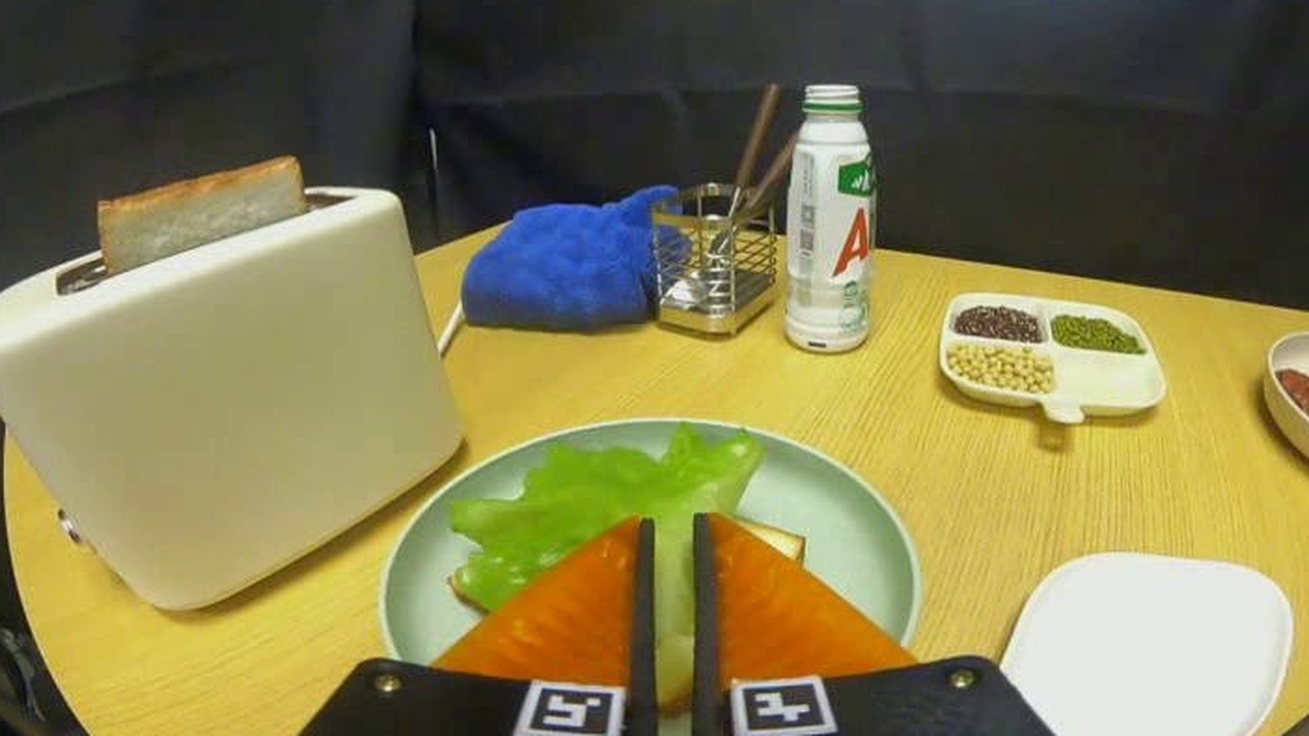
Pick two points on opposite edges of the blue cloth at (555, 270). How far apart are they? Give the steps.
Physical span ≈ 16.1 cm
Edges: (461, 287), (654, 254)
Apparent span = √((654 - 461)² + (287 - 254)²) = 196 px
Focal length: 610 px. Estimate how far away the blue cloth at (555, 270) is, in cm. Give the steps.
Depth = focal length × physical span / apparent span = 610 × 16.1 / 196 = 50.1 cm
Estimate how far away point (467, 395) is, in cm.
38.9
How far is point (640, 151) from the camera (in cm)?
78.9
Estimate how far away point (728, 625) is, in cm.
9.2
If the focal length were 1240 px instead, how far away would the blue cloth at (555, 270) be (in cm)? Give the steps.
Depth = focal length × physical span / apparent span = 1240 × 16.1 / 196 = 101.9 cm
